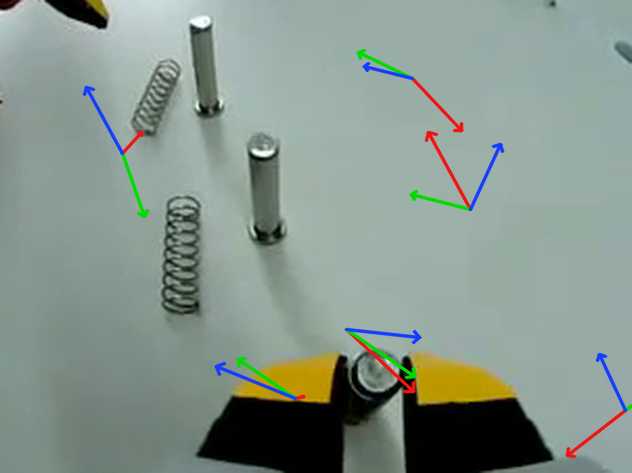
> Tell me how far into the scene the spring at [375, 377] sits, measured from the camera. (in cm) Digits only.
12.4
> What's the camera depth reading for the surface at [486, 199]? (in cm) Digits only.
21.7
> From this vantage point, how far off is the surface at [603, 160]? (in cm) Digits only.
23.8
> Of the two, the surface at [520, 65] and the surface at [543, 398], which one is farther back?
surface at [520, 65]
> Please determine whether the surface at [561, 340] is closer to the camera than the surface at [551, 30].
yes
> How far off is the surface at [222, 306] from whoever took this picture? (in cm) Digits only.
18.1
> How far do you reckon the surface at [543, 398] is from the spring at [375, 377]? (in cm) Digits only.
9.1
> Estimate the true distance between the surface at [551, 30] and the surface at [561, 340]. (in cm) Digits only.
29.3
